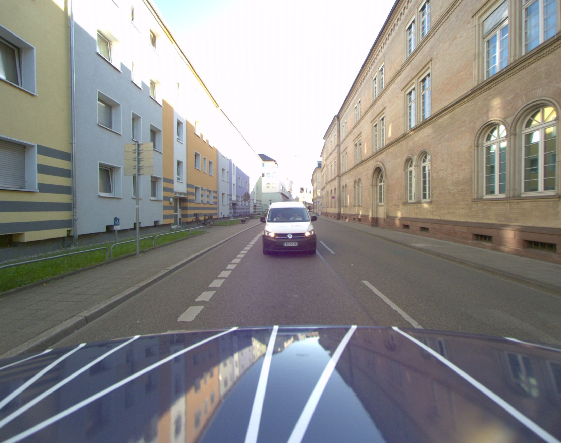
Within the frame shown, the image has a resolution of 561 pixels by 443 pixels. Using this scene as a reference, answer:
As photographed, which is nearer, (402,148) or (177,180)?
(402,148)

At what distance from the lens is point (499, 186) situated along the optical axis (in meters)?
8.04

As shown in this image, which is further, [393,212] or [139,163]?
[393,212]

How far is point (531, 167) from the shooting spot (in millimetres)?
7197

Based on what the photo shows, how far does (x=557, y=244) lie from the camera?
20.2ft

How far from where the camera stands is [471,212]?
907 centimetres

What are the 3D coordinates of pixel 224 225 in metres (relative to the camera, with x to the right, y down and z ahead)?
(-4.74, 0.32, 19.56)

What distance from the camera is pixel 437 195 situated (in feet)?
36.0

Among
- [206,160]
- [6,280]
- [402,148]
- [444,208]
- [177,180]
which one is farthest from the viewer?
[206,160]

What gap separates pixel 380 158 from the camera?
17.7 meters

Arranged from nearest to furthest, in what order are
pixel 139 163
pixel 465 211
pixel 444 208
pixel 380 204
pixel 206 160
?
pixel 139 163
pixel 465 211
pixel 444 208
pixel 380 204
pixel 206 160

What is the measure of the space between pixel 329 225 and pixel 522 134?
1598 centimetres

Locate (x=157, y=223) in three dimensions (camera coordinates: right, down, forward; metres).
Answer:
(-7.01, 0.13, 13.05)

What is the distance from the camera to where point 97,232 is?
883cm

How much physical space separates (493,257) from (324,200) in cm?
4155

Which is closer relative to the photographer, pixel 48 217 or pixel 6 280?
pixel 6 280

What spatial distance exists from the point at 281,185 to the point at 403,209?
56.4 metres

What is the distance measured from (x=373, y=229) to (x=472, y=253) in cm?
901

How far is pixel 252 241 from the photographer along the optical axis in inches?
462

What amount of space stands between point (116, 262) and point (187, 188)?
1078 cm

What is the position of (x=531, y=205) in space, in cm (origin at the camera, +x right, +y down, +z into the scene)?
(725, -47, 681)

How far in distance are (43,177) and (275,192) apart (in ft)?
196

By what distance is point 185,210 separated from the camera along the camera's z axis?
1673 centimetres
